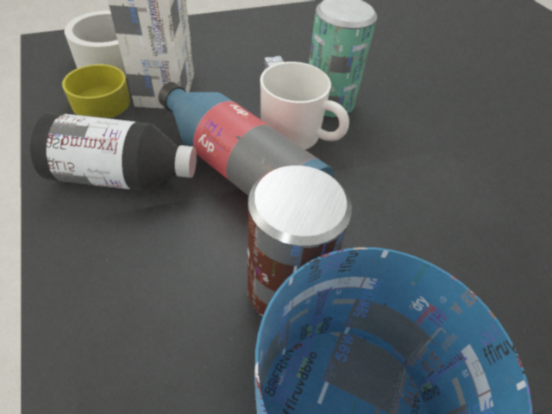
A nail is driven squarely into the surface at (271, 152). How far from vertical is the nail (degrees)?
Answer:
15
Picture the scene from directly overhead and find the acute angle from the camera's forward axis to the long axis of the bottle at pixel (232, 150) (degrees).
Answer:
50
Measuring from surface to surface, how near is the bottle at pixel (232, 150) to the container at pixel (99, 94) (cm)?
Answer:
5
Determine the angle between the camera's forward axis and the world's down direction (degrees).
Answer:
40
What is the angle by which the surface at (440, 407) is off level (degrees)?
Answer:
87
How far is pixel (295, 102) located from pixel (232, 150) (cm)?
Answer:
9
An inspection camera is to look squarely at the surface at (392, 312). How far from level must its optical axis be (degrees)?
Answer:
3
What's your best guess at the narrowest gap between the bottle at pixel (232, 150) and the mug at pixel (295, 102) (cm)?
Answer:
2
